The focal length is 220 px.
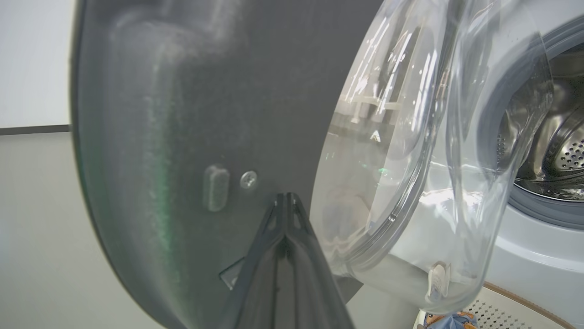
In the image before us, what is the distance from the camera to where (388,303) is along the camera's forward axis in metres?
0.520

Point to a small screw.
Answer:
(248, 179)

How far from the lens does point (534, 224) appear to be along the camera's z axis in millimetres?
380

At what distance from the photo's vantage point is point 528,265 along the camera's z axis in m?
0.399

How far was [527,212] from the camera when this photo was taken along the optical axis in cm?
38.4
